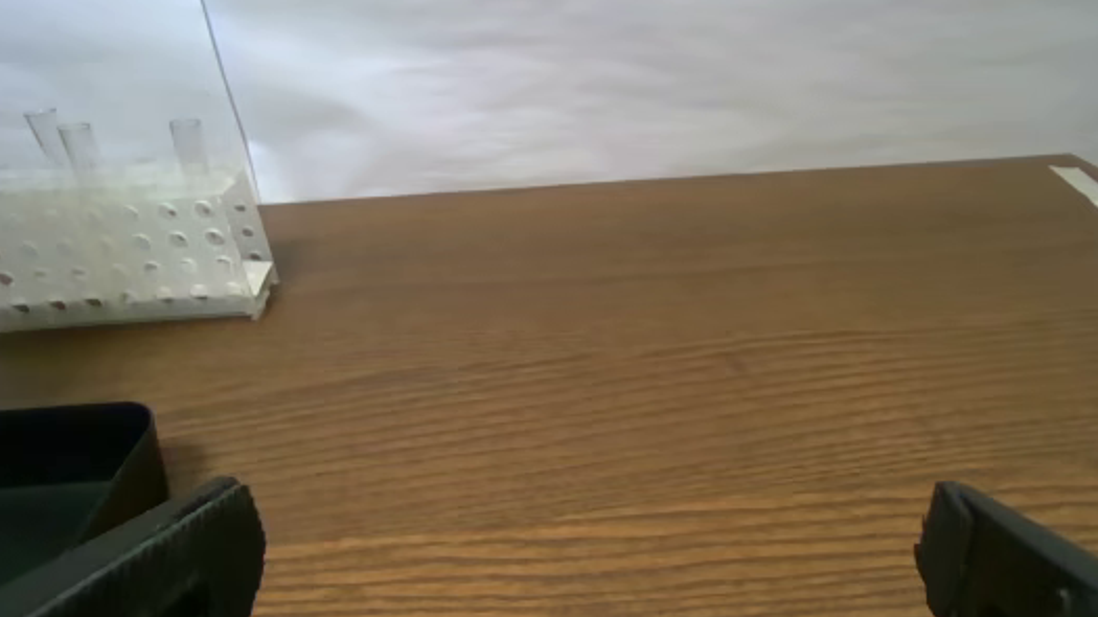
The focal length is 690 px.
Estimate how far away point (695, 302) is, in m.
0.460
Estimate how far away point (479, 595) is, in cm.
27.7
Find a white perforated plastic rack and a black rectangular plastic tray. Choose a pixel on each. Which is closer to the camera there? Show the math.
White perforated plastic rack: at (105, 245), depth ≈ 42.0 cm
Black rectangular plastic tray: at (40, 473), depth ≈ 32.5 cm
Depths: 32.5 < 42.0
Closer: black rectangular plastic tray
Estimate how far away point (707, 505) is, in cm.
31.5
